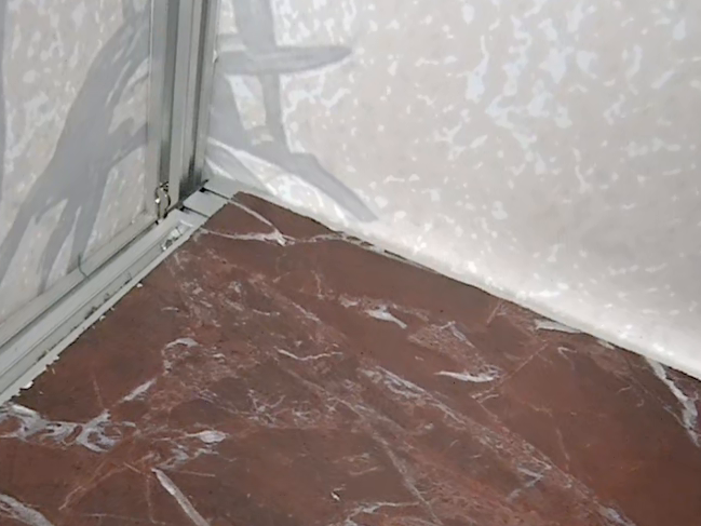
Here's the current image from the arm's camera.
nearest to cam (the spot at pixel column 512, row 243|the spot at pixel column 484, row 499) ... the spot at pixel column 484, row 499
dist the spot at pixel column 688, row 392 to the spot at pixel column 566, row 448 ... 0.10 metres
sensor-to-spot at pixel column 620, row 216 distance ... 0.47 metres
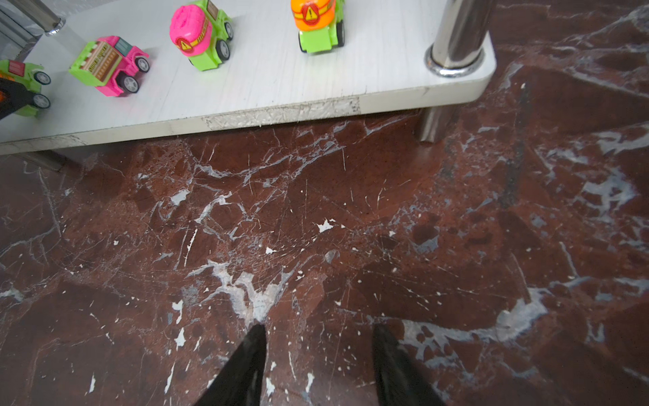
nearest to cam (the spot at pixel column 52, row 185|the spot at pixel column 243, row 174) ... the spot at pixel column 243, row 174
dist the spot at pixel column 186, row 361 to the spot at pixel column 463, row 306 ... 0.20 metres
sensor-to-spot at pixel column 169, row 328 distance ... 0.19 metres
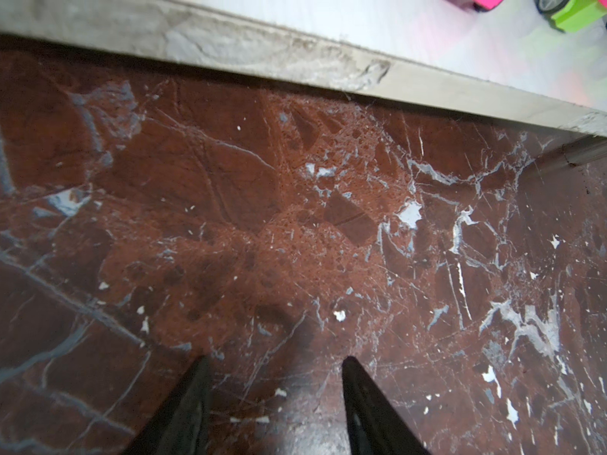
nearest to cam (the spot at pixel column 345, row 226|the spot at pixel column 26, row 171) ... the spot at pixel column 26, row 171
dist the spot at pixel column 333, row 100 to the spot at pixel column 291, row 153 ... 0.05 metres
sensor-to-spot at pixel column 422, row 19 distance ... 0.10 metres
